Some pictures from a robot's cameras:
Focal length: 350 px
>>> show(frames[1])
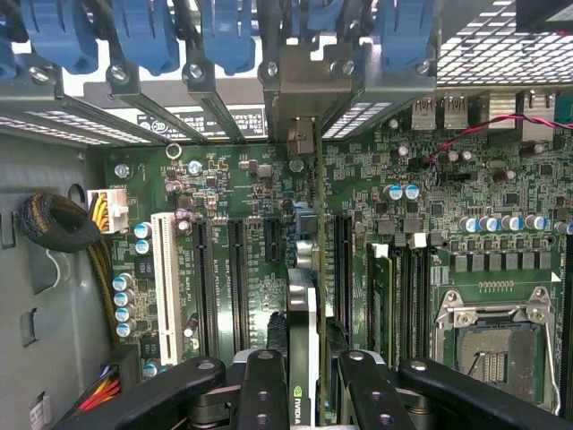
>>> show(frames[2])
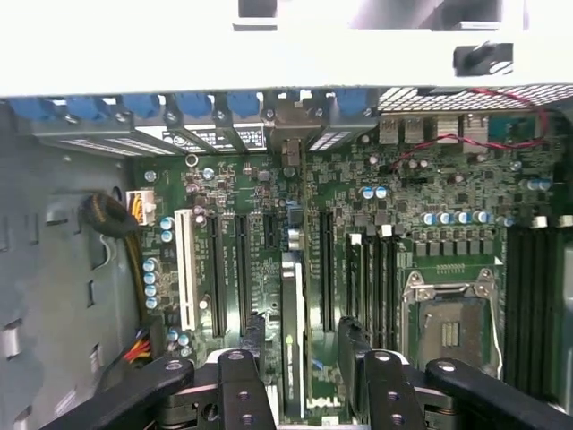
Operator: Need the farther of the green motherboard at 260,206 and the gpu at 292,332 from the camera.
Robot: The green motherboard
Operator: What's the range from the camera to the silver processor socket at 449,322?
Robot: 10.8 in
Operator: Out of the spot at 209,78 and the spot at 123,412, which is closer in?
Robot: The spot at 123,412
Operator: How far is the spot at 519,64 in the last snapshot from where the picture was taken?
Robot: 4.3 in
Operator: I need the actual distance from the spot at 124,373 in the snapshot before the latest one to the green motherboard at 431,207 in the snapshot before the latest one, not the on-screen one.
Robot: 7.9 in
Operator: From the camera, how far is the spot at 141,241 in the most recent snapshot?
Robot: 10.2 in
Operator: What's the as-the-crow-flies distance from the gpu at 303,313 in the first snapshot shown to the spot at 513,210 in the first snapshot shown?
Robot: 6.2 in
